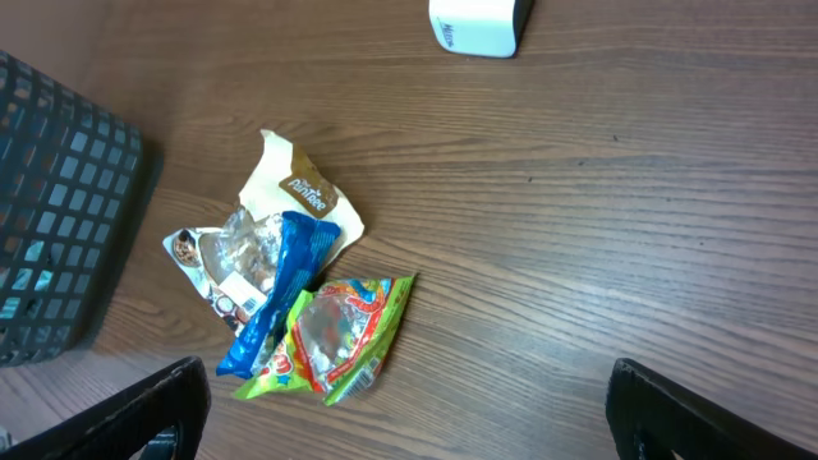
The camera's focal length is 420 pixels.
alignment offset from the tool axis to the white barcode scanner at column 478, row 26 (centimetres; count right and up as positive): [+7, +8]
TCP to the blue packet at column 308, row 234 along tool axis (centimetres): 33
the blue packet at column 308, row 234 horizontal side vs hand: left
the white barcode scanner at column 478, row 26 z-depth (centimetres): 40
